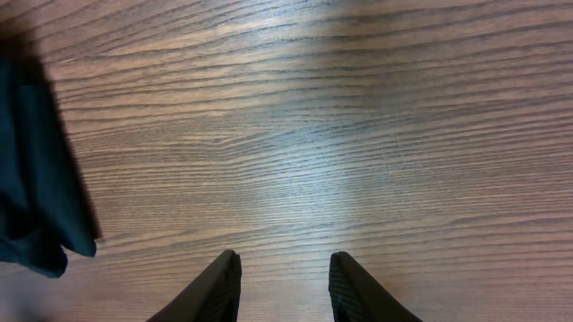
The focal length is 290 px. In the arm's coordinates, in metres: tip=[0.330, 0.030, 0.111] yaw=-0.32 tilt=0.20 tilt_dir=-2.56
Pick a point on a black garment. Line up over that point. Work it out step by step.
Black garment: at (47, 222)
Going straight down, the gripper lands at: (306, 114)
Gap right in the image: about -0.237 m
Gap up in the image: about -0.115 m
Image right, in the arm's axes = (cos(yaw), sin(yaw)) = (cos(-0.32), sin(-0.32)) = (0.949, -0.315)
Image up, in the arm's axes = (-sin(yaw), cos(yaw)) = (0.315, 0.949)
Move = gap right * image right + gap up * image up = -0.237 * (0.949, -0.315) + (-0.115) * (0.315, 0.949) = (-0.261, -0.034) m
Target = tip + move = (0.330, 0.030) + (-0.261, -0.034) = (0.069, -0.004) m
Distance to move = sqrt((-0.261)^2 + (-0.034)^2) = 0.263 m
Lined up before the move (within 0.02 m)? 0.263 >= 0.02, so no
